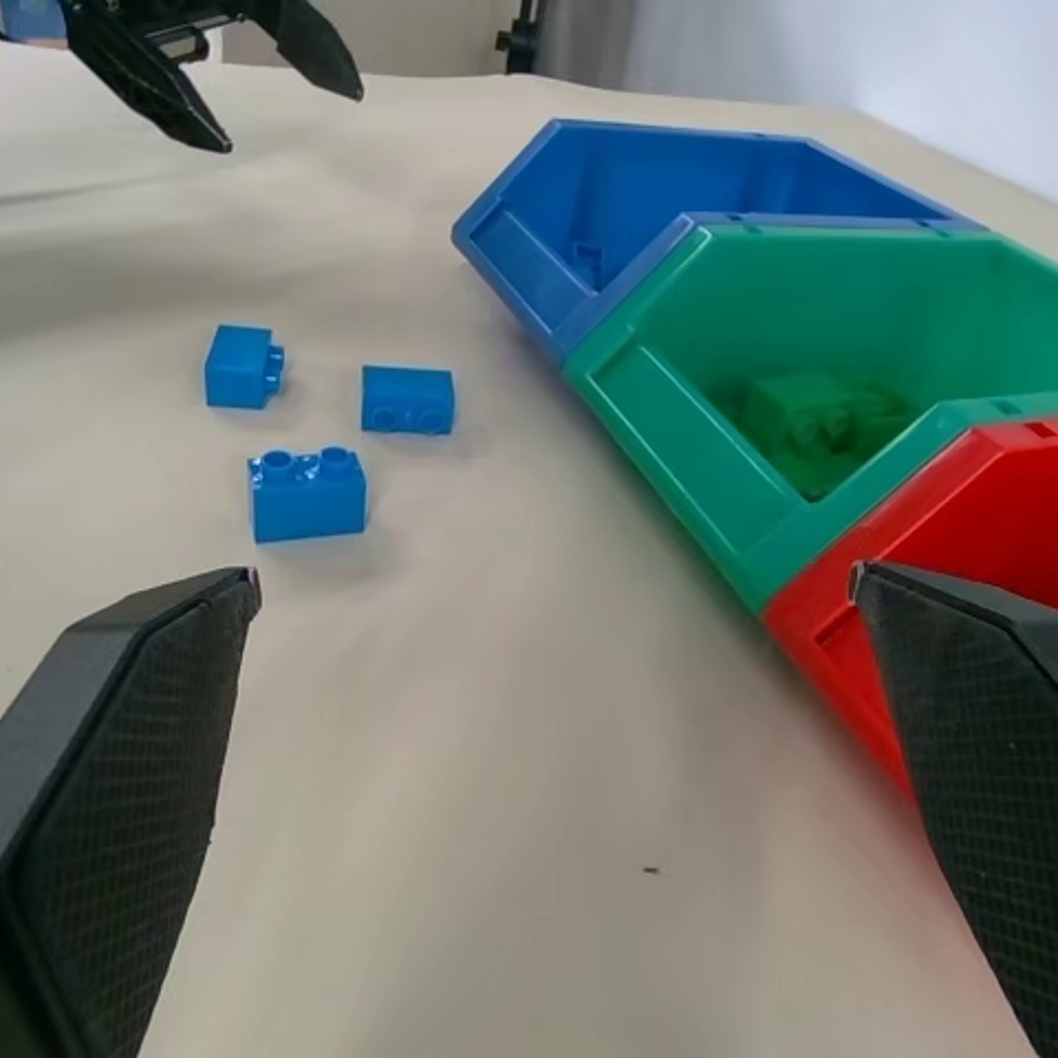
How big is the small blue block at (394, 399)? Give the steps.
Physical size ~ 3.1 cm
Edges: (362, 398), (454, 402)
Size in pixels = sqrt((454 - 362)**2 + (402 - 398)**2) = 92 px
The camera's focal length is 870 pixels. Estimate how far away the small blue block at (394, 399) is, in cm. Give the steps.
Distance from the camera = focal length * physical size / size in pixels = 870 * 3.1 / 92 = 29.3 cm
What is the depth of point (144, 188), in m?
0.44
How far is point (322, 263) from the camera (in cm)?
39.5
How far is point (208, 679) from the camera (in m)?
0.08
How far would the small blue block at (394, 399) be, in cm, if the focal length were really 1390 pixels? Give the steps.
Distance from the camera = focal length * physical size / size in pixels = 1390 * 3.1 / 92 = 46.8 cm
